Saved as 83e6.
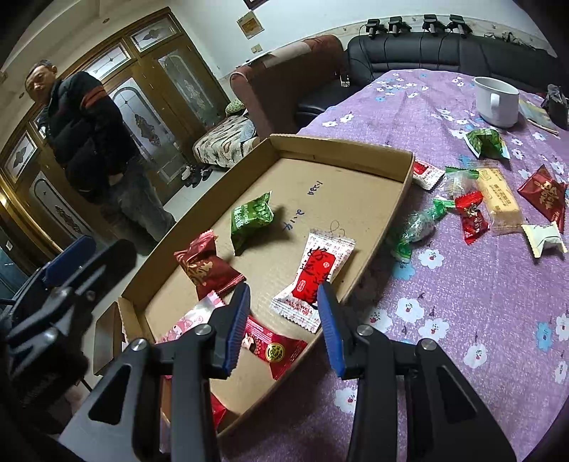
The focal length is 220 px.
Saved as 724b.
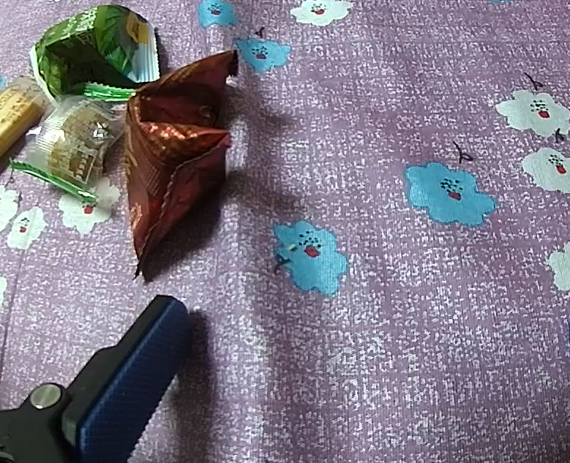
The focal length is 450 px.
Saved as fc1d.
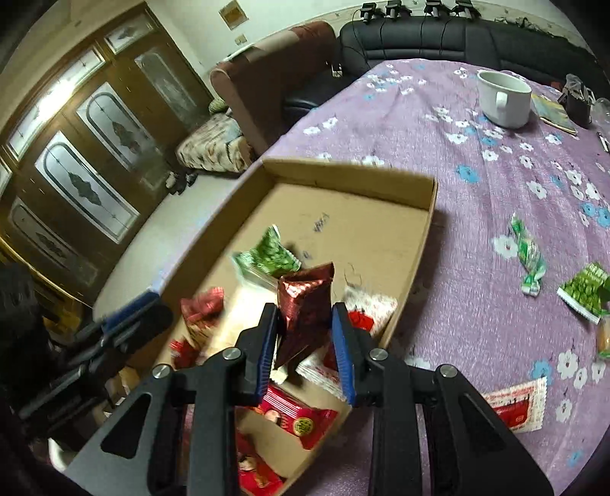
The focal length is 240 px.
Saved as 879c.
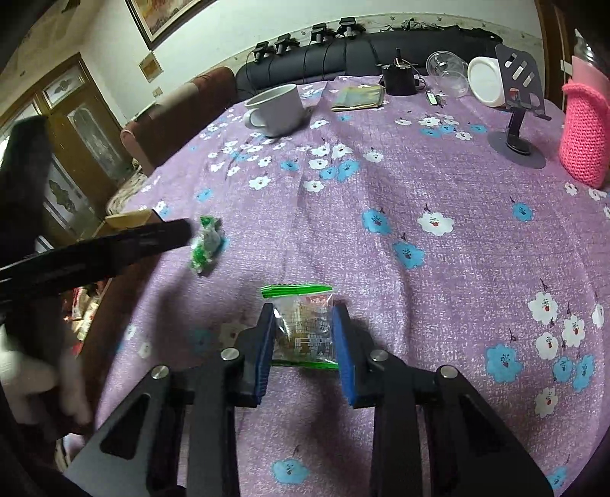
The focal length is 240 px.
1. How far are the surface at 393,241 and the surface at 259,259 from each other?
About 101 mm
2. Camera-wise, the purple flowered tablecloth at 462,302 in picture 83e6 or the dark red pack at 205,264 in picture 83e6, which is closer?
The purple flowered tablecloth
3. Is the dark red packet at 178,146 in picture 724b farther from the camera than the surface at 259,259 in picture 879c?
No
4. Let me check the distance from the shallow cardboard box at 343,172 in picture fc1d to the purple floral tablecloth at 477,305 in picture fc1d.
About 162 mm
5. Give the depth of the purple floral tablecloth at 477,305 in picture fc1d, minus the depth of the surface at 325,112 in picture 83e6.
-240 mm
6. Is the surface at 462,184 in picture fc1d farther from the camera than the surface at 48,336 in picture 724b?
Yes
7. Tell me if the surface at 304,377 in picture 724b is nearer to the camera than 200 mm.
Yes
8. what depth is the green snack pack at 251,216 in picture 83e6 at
About 201 mm
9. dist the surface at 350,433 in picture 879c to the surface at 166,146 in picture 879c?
About 1536 mm
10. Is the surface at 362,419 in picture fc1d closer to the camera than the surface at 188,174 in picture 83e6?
Yes
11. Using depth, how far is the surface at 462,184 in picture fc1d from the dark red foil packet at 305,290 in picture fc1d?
About 187 mm
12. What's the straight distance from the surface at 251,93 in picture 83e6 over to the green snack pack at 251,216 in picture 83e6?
About 1159 mm
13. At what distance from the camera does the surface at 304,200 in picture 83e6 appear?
About 231 mm
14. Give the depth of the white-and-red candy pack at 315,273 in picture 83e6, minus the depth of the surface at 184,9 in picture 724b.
-44 mm
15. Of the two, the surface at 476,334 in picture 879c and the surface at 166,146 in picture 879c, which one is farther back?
The surface at 166,146 in picture 879c
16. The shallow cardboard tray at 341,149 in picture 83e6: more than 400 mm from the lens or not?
No
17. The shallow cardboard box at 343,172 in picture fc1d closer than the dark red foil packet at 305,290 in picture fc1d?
No
